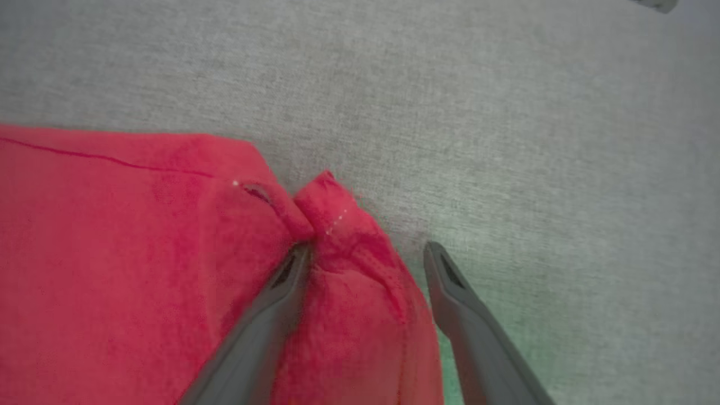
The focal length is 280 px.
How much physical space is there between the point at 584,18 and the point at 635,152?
89mm

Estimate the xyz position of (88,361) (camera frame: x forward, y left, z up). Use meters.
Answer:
(0.083, 0.085, -0.051)

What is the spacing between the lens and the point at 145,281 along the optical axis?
9.1 cm

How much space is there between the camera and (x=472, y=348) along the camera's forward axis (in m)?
0.07

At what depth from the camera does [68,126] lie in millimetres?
107

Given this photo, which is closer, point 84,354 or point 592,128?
point 84,354

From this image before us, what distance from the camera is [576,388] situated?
108 mm

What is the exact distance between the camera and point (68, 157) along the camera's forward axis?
0.317ft

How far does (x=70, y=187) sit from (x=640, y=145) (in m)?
0.26

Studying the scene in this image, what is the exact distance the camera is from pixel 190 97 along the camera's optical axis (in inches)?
4.55

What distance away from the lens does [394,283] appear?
0.307 ft

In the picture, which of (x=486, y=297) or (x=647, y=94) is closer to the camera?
(x=486, y=297)

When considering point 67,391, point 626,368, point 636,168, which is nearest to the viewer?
point 67,391

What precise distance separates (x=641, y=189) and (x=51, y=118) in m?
0.27

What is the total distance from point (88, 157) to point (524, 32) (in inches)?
8.34

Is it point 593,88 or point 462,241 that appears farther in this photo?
point 593,88

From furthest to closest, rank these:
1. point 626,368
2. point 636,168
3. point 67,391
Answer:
1. point 636,168
2. point 626,368
3. point 67,391

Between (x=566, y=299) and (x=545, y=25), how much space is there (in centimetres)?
14.9

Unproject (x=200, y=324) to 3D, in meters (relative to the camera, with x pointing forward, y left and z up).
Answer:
(0.090, 0.051, -0.041)

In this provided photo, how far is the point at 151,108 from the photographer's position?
112 mm

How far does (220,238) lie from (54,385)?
69 mm

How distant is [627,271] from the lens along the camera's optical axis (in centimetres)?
12.2

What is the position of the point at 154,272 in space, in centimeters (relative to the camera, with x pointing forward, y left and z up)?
(9.2, 6.8, -2.4)
